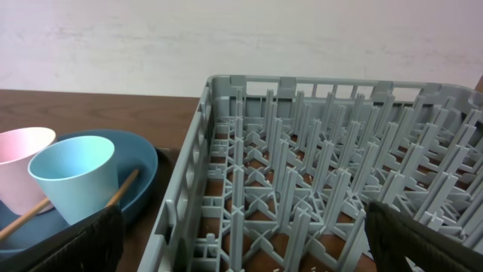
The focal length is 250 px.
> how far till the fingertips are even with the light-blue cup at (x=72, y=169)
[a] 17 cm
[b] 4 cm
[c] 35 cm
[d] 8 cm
[a] 17 cm
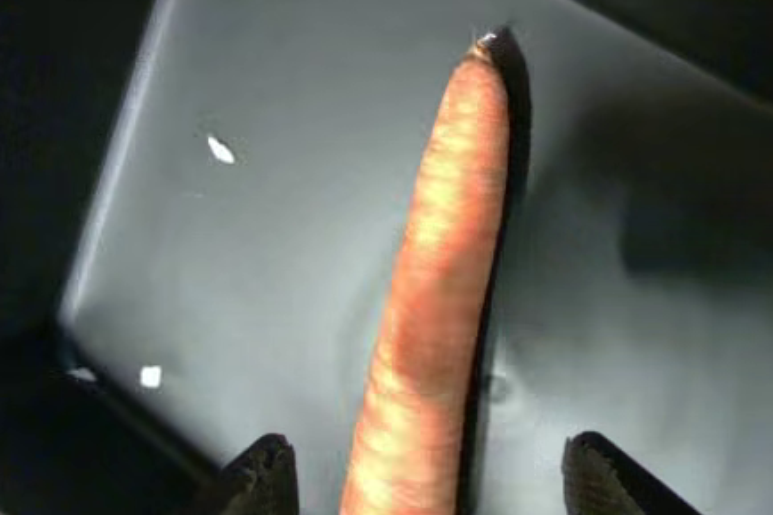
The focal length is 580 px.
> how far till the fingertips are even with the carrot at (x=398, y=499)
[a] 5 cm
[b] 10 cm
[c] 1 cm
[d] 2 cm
[d] 2 cm
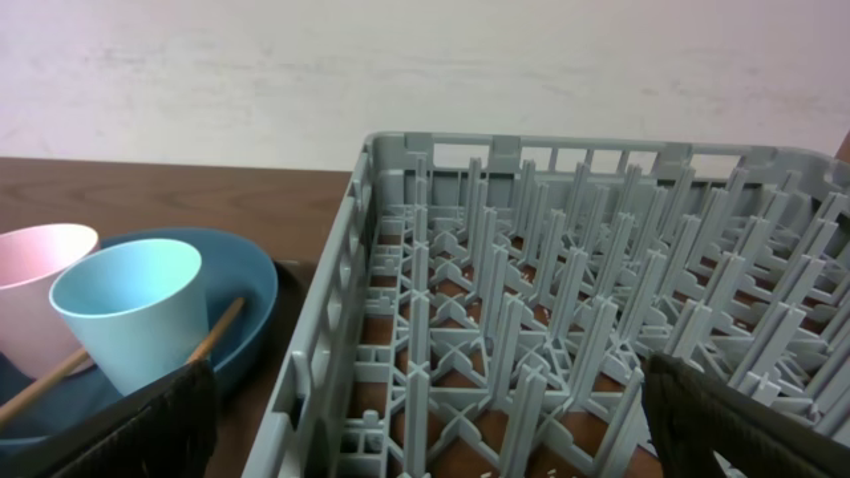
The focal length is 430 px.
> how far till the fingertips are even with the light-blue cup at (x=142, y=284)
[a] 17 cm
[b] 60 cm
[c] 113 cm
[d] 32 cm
[a] 17 cm
